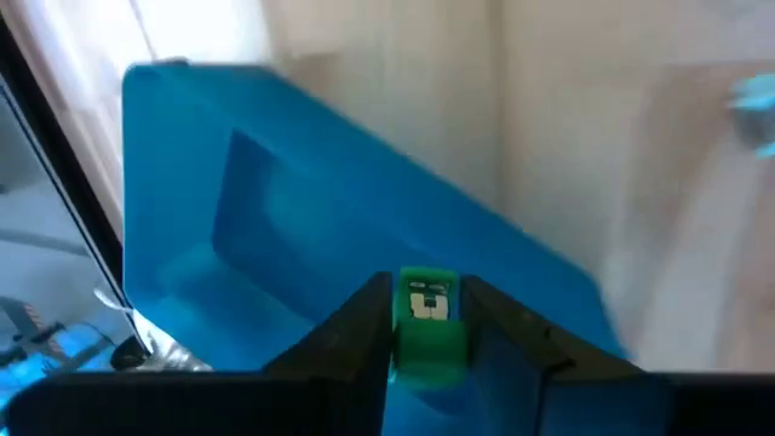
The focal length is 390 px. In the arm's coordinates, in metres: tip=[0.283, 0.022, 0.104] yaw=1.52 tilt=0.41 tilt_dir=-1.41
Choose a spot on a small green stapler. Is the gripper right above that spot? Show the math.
Small green stapler: at (426, 320)
Going straight down, the gripper lands at: (427, 290)
Offset right in the image ≈ 0.005 m
Offset up in the image ≈ 0.001 m
Image right, in the arm's axes = (cos(yaw), sin(yaw)) = (cos(1.52), sin(1.52)) = (0.051, 0.999)
Image up, in the arm's axes = (-sin(yaw), cos(yaw)) = (-0.999, 0.051)
Move = offset right × image right + offset up × image up = 0.005 × (0.051, 0.999) + 0.001 × (-0.999, 0.051) = (-0.001, 0.005) m
Target = tip + move = (0.283, 0.022) + (-0.001, 0.005) = (0.282, 0.027) m
Distance to move = √((-0.001)² + 0.005²) = 0.005 m
Lined up (within 0.02 m)? 0.005 < 0.02, so yes
